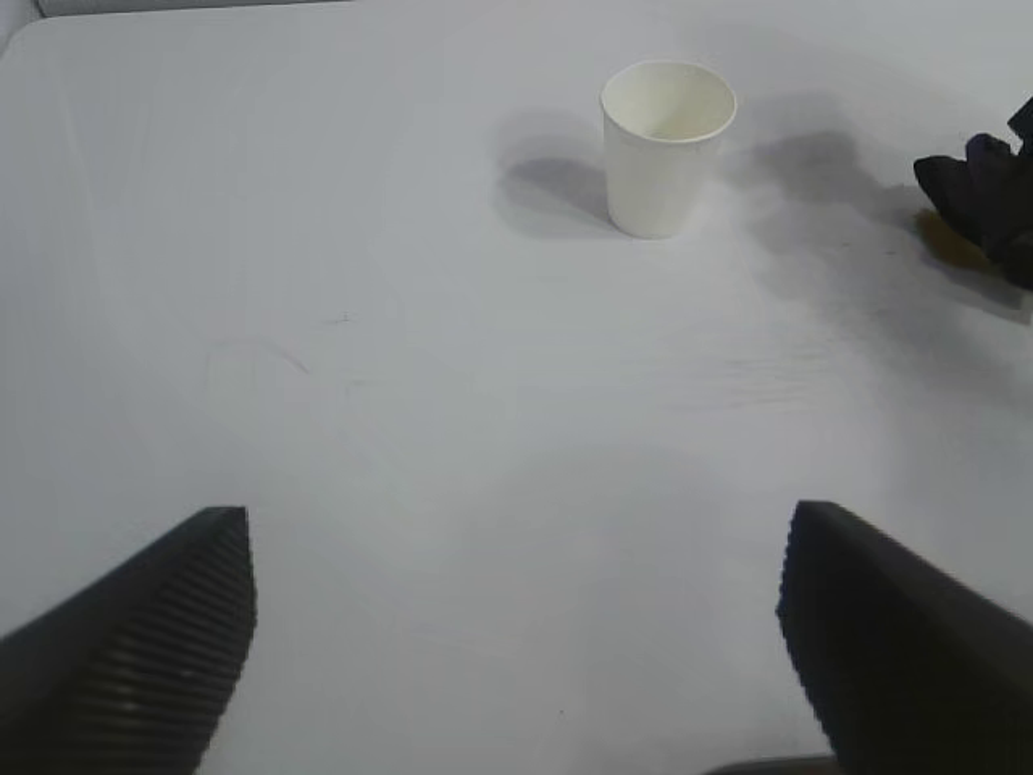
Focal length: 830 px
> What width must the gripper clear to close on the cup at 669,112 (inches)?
2.4 inches
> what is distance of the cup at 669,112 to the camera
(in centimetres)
49.2 centimetres
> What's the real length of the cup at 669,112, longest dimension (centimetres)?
9.8 centimetres
